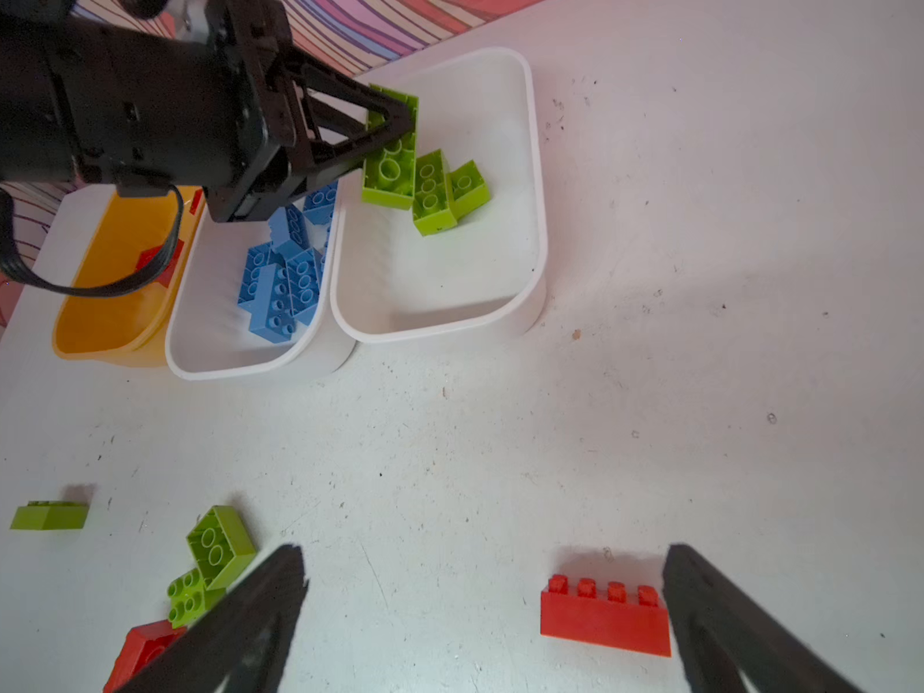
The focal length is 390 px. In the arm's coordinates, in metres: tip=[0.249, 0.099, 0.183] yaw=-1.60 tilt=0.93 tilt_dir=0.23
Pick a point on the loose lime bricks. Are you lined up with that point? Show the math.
Loose lime bricks: at (209, 569)
Where the gripper would land if lowered straight down: (565, 541)
Error right in the image: about -0.271 m
Error up in the image: about -0.018 m
Image right, in the arm's axes = (cos(yaw), sin(yaw)) = (cos(-1.60), sin(-1.60)) = (-0.029, -1.000)
Image up, in the arm's axes = (-sin(yaw), cos(yaw)) = (1.000, -0.029)
Move = error right * image right + error up * image up = -0.271 * (-0.029, -1.000) + (-0.018) * (1.000, -0.029) = (-0.010, 0.272) m
New position = tip + move = (0.249, 0.099) + (-0.010, 0.272) = (0.239, 0.371) m
Length of the move = sqrt((-0.010)^2 + 0.272^2) = 0.272 m
Lined up (within 0.02 m)? 0.272 >= 0.02, so no
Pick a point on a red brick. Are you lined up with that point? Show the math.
Red brick: at (604, 617)
Where the gripper would land if lowered straight down: (565, 541)
Error right in the image: about 0.021 m
Error up in the image: about -0.032 m
Image right, in the arm's axes = (cos(yaw), sin(yaw)) = (cos(-1.60), sin(-1.60)) = (-0.029, -1.000)
Image up, in the arm's axes = (-sin(yaw), cos(yaw)) = (1.000, -0.029)
Move = error right * image right + error up * image up = 0.021 * (-0.029, -1.000) + (-0.032) * (1.000, -0.029) = (-0.033, -0.020) m
New position = tip + move = (0.249, 0.099) + (-0.033, -0.020) = (0.216, 0.079) m
Length of the move = sqrt((-0.033)^2 + (-0.020)^2) = 0.039 m
Lined up (within 0.02 m)? 0.039 >= 0.02, so no
